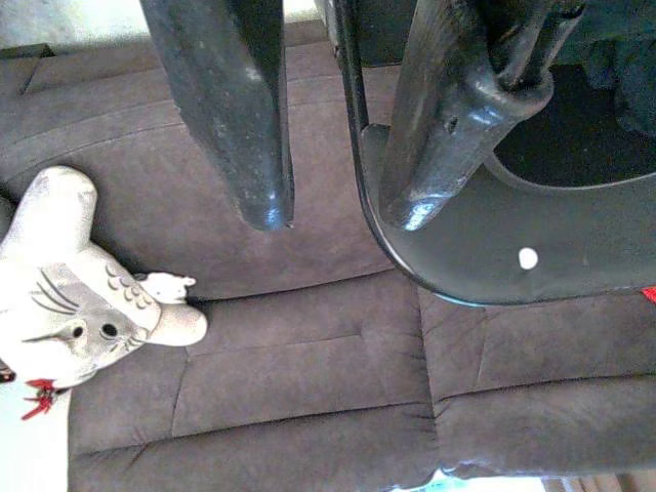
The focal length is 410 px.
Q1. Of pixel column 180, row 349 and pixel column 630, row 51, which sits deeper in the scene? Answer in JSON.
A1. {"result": "pixel column 180, row 349"}

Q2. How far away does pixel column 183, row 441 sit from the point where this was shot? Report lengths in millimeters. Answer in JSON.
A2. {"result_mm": 899}

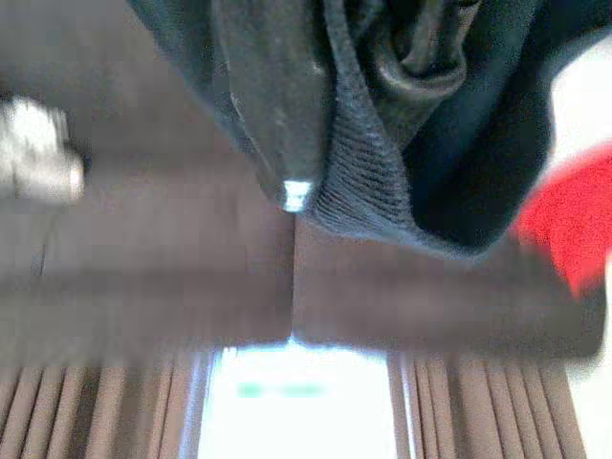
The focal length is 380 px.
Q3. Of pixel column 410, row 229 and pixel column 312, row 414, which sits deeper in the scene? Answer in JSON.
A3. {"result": "pixel column 312, row 414"}

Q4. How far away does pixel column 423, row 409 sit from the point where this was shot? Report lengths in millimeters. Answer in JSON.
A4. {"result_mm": 1058}

